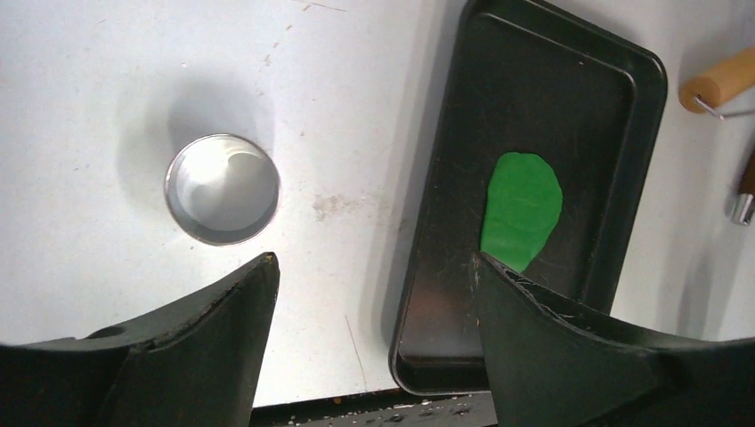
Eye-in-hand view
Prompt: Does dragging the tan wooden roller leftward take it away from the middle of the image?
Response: No

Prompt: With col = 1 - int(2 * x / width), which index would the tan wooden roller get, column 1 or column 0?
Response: Column 0

